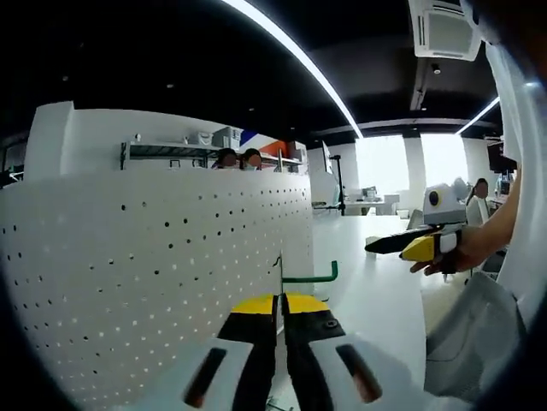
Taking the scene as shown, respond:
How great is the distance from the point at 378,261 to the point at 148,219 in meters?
0.821

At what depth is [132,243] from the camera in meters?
0.144

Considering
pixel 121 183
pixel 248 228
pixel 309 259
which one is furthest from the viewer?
pixel 309 259

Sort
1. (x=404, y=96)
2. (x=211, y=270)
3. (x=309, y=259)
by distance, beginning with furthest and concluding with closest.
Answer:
(x=404, y=96)
(x=309, y=259)
(x=211, y=270)

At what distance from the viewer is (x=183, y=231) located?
0.653 feet

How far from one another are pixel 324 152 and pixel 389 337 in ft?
6.299

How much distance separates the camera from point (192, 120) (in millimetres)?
2641

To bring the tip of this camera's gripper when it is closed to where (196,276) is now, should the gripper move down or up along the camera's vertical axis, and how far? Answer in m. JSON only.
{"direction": "down", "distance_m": 0.037}

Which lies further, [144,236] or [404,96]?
[404,96]

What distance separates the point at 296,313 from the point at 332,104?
419.7cm

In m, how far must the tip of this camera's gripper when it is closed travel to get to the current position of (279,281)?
0.268

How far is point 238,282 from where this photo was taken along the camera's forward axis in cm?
27.4

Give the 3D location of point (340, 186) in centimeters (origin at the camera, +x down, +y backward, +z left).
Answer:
(-29.4, -222.3, -82.8)

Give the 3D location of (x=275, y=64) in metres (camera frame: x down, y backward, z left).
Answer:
(-2.057, -1.981, 0.011)

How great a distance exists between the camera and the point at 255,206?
31.2cm

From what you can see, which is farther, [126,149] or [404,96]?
[404,96]

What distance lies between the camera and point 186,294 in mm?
195

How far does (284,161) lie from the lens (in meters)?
4.270

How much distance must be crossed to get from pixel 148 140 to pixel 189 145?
708 mm

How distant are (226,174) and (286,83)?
3043 millimetres

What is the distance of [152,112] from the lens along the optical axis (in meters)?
2.006

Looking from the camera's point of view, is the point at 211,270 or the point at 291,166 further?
the point at 291,166

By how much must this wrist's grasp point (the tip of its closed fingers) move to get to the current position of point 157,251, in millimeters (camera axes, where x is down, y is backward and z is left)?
(-3, -45, 132)

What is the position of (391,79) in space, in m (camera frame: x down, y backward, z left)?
(-2.373, -2.150, -2.114)

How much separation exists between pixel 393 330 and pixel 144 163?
2.977 metres

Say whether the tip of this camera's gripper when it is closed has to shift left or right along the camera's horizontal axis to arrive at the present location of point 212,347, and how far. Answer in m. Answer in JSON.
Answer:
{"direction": "left", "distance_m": 0.021}

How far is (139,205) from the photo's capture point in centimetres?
15.2
